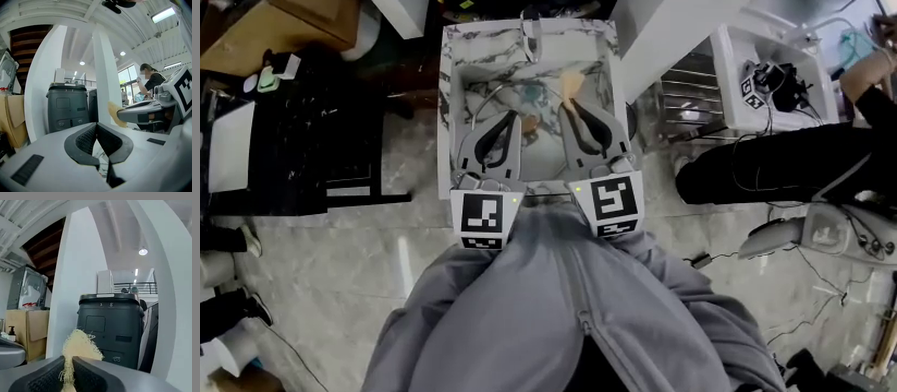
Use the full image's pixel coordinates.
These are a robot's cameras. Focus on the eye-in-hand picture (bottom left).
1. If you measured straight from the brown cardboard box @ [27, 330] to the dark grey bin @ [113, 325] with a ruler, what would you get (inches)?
28 in
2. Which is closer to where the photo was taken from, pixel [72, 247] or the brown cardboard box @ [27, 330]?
the brown cardboard box @ [27, 330]
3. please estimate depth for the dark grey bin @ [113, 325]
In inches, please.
28 in
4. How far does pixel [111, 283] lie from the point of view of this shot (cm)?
223 cm
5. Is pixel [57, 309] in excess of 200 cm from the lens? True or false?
false
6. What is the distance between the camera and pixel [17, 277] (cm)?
136 cm
